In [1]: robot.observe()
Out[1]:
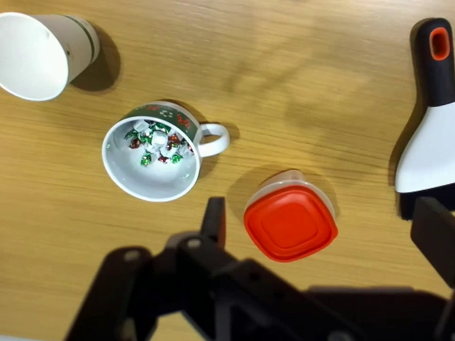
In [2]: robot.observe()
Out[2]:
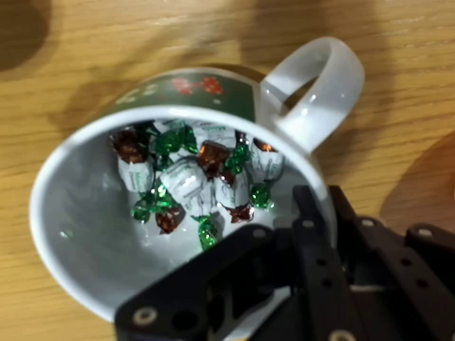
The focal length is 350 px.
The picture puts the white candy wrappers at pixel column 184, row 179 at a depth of eighteen centimetres.
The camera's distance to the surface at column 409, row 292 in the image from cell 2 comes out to eight centimetres.
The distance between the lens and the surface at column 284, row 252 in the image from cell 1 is forty-nine centimetres.
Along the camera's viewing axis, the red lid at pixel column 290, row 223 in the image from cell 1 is forty-seven centimetres out.
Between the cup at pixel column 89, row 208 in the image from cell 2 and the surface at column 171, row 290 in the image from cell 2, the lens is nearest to the surface at column 171, row 290 in the image from cell 2.
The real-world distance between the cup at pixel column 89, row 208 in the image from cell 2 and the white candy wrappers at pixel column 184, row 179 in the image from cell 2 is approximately five centimetres.
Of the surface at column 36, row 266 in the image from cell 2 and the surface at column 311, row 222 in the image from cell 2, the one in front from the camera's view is the surface at column 311, row 222 in the image from cell 2.
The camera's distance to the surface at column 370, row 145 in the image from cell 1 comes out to forty-eight centimetres.
